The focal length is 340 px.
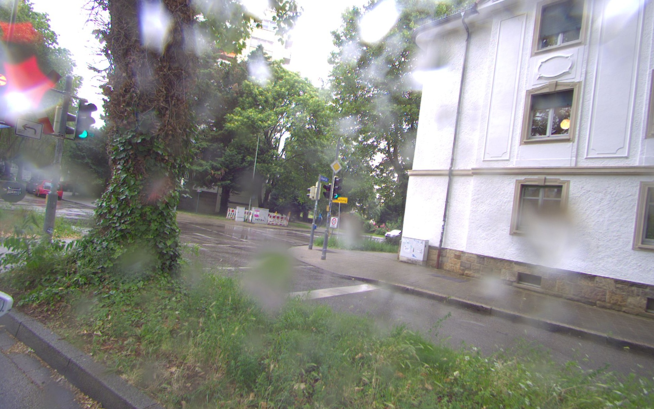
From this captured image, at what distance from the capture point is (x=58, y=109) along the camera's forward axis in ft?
22.4

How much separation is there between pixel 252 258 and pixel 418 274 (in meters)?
5.65

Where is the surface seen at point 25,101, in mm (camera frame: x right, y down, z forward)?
(-5684, -2019, 6313)

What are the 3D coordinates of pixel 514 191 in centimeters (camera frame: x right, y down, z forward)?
(635, -73, 1151)

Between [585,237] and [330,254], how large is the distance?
917cm

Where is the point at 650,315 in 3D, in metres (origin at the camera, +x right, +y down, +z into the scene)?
(8.37, 2.54, 8.74)

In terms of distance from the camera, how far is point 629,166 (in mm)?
9331

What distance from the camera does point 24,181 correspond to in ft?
219

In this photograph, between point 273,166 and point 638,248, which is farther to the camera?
point 273,166

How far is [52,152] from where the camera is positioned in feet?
22.0

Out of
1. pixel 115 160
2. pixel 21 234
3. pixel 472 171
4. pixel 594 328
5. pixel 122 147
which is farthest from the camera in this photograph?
pixel 115 160

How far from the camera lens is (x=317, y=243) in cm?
1966

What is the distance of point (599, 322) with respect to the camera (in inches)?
303

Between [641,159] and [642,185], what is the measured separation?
0.70 metres

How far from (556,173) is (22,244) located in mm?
14395

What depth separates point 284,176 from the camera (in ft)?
118

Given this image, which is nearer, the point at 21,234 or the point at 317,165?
the point at 21,234

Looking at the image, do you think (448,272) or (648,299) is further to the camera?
(448,272)

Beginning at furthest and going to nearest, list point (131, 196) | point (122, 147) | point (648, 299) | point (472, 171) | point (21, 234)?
point (131, 196), point (122, 147), point (472, 171), point (648, 299), point (21, 234)

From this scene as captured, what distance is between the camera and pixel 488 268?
11.8 meters

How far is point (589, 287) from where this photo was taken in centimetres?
971

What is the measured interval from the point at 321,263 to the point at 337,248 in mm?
5802

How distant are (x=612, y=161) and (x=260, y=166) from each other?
29.4 meters
